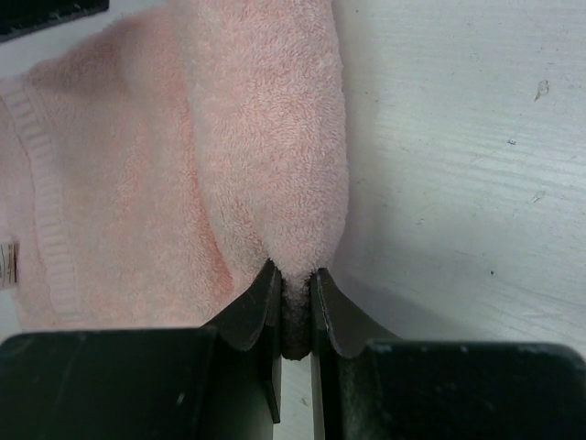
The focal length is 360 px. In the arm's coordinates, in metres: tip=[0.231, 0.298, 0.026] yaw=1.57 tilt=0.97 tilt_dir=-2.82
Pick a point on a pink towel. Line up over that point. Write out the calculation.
Pink towel: at (174, 151)
Going straight down, the gripper lands at: (312, 265)
Gap right in the picture ≈ -0.060 m
Gap up in the picture ≈ 0.052 m
Picture right, in the arm's axes = (cos(yaw), sin(yaw)) = (cos(1.57), sin(1.57)) = (0.001, 1.000)
Picture up, in the arm's axes = (-sin(yaw), cos(yaw)) = (-1.000, 0.001)
Move = gap right · picture right + gap up · picture up = -0.060 · (0.001, 1.000) + 0.052 · (-1.000, 0.001) = (-0.052, -0.060) m
New position = tip + move = (0.231, 0.298) + (-0.052, -0.060) = (0.179, 0.238) m
Length of the move = √((-0.052)² + (-0.060)²) = 0.079 m
Lined up before the move (within 0.02 m)? 0.079 ≥ 0.02, so no
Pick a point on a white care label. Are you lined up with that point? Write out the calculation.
White care label: at (6, 247)
Going straight down, the gripper lands at: (312, 265)
Gap right in the picture ≈ -0.211 m
Gap up in the picture ≈ 0.005 m
Picture right, in the arm's axes = (cos(yaw), sin(yaw)) = (cos(1.57), sin(1.57)) = (0.001, 1.000)
Picture up, in the arm's axes = (-sin(yaw), cos(yaw)) = (-1.000, 0.001)
Move = gap right · picture right + gap up · picture up = -0.211 · (0.001, 1.000) + 0.005 · (-1.000, 0.001) = (-0.005, -0.211) m
New position = tip + move = (0.231, 0.298) + (-0.005, -0.211) = (0.226, 0.087) m
Length of the move = √((-0.005)² + (-0.211)²) = 0.211 m
Lined up (within 0.02 m)? 0.211 ≥ 0.02, so no
